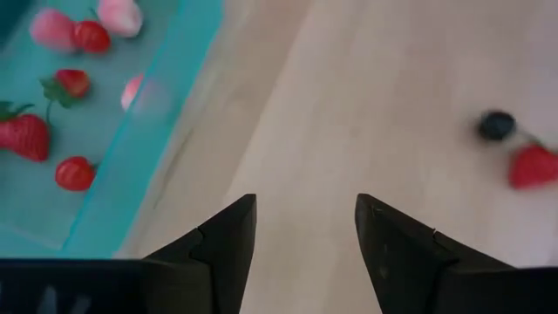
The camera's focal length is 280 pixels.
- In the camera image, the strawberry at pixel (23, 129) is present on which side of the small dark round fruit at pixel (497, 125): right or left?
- left
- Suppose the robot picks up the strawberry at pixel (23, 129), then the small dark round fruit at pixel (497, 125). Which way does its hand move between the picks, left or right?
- right
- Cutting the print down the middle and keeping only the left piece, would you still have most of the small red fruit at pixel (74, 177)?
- yes
